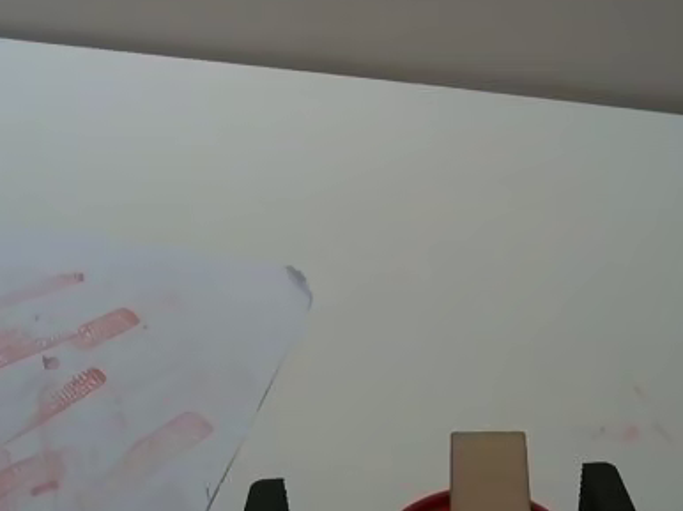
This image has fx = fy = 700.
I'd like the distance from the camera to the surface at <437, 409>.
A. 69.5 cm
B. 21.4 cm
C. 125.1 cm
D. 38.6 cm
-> B.
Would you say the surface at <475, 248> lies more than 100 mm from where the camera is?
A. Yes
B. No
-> A.
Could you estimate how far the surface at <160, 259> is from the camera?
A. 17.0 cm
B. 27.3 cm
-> B.
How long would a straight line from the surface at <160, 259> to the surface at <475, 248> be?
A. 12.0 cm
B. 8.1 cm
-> A.
